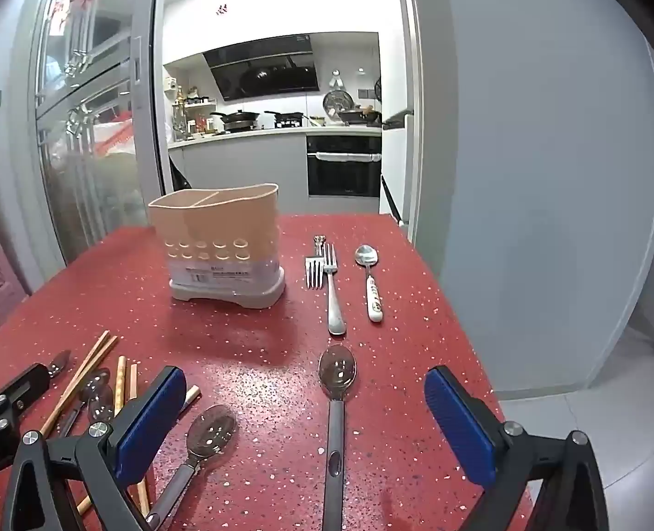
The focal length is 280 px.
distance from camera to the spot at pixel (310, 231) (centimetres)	55.7
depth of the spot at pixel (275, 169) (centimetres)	199.1
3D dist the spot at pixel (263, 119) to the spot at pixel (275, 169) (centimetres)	54.3
